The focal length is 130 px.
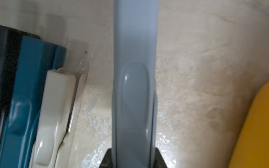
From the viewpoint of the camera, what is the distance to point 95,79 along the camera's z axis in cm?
14.7

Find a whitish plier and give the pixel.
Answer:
(53,111)

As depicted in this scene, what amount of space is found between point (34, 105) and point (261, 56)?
0.786ft

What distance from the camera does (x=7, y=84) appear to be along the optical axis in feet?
0.381

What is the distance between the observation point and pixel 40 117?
0.116 m

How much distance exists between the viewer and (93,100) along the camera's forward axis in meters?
0.149

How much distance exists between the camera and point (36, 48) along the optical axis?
11.0 cm

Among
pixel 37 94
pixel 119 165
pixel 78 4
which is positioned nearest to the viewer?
pixel 119 165

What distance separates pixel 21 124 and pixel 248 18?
0.249m

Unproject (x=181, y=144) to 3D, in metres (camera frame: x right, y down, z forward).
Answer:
(0.055, 0.068, 0.156)

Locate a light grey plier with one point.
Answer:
[135,67]

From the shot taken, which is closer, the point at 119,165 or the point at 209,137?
the point at 119,165

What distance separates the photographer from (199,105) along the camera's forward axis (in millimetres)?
151

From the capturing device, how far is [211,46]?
0.473 ft

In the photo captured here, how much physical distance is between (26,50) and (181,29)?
15.0 cm

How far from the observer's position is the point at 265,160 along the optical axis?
4.21 inches

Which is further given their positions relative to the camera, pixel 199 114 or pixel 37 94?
pixel 199 114

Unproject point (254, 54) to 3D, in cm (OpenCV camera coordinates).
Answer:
(13.5, -3.1, 14.5)

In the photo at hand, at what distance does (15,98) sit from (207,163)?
0.211 meters
